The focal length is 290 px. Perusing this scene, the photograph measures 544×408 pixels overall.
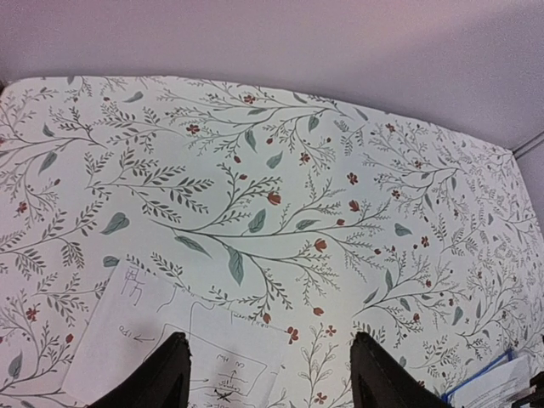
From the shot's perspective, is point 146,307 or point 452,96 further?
point 452,96

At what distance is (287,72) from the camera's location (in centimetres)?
38.2

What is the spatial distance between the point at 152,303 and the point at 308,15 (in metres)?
0.356

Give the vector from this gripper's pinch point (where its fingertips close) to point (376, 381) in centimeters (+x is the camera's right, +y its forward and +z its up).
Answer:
(3.1, -2.4, 0.0)

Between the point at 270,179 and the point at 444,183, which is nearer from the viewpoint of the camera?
the point at 270,179

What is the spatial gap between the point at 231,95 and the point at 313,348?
0.324 meters

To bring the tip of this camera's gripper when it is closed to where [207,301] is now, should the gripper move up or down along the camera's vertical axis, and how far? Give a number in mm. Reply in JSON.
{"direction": "down", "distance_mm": 44}

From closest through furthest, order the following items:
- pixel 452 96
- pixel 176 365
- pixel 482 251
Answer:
pixel 176 365, pixel 482 251, pixel 452 96

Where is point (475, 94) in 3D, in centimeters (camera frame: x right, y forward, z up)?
(39.0, 42.8, 19.8)

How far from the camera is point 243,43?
33.0cm

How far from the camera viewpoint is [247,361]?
249 mm

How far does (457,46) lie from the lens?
32.8 centimetres

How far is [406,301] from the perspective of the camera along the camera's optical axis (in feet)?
1.063

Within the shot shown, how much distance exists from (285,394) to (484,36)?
1.766 feet

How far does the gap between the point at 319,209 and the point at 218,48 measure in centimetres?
23.9

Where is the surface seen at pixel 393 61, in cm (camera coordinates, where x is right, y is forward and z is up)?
(18.2, 36.7, 20.3)

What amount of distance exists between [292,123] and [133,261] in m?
0.261

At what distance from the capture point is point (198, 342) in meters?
0.244

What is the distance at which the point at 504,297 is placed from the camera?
38.4cm

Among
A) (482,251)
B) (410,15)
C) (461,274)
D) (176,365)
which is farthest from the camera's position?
(482,251)

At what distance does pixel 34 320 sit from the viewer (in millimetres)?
200

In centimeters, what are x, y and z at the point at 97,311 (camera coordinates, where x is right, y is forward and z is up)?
(-16.1, 22.5, -10.5)

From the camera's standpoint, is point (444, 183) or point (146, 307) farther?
point (444, 183)

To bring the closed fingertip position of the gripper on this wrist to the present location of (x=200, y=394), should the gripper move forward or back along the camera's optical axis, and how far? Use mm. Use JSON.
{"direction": "forward", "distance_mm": 131}

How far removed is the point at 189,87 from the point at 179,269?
9.23 inches

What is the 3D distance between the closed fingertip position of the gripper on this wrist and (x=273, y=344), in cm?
19.2

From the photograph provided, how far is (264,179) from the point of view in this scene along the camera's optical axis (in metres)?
0.333
